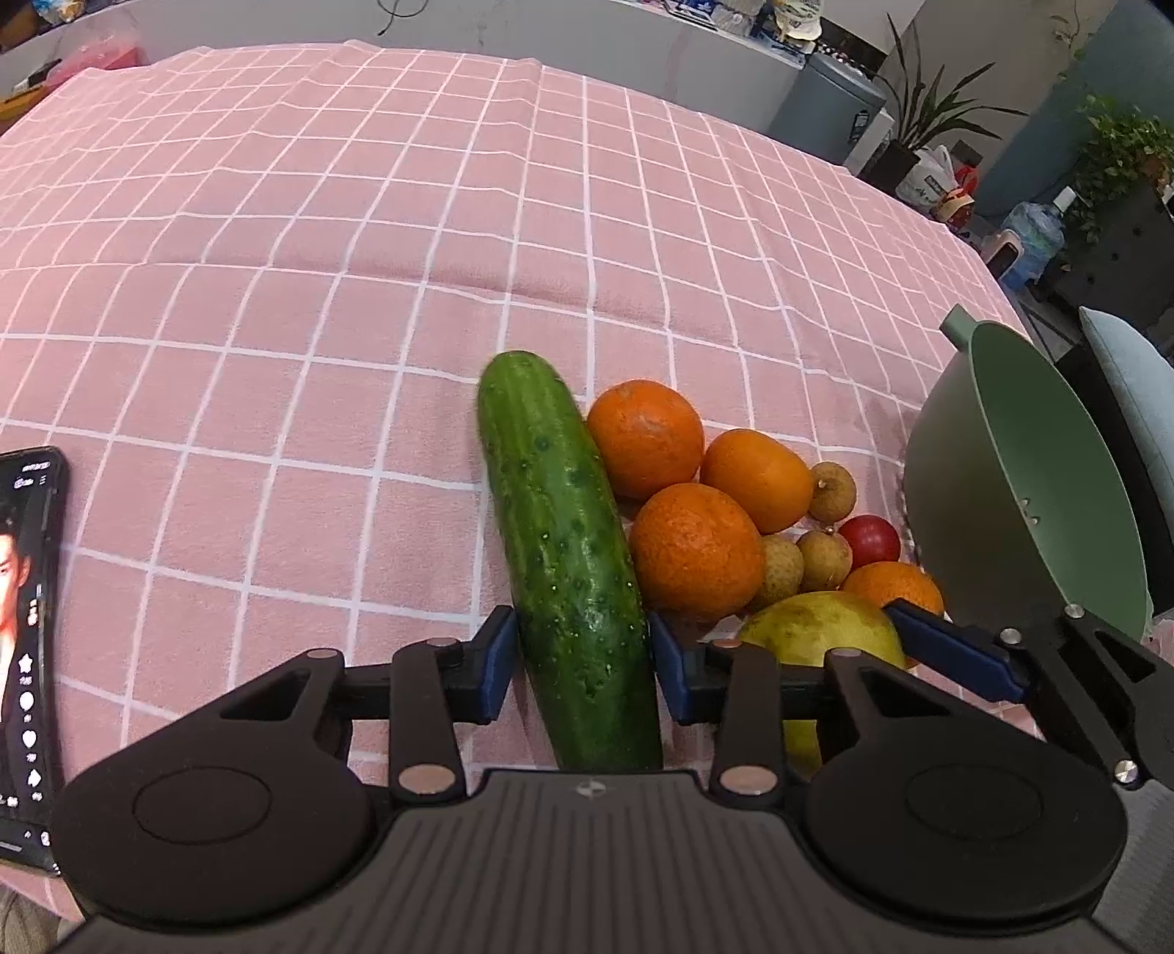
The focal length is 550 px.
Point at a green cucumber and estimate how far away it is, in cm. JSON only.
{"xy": [572, 577], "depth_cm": 15.0}
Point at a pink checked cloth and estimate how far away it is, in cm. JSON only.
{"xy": [266, 266], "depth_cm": 20.9}
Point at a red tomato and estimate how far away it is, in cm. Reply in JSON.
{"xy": [874, 541], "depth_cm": 21.1}
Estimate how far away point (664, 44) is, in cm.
117.5
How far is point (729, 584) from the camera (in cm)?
16.6
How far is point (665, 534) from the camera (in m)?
0.168
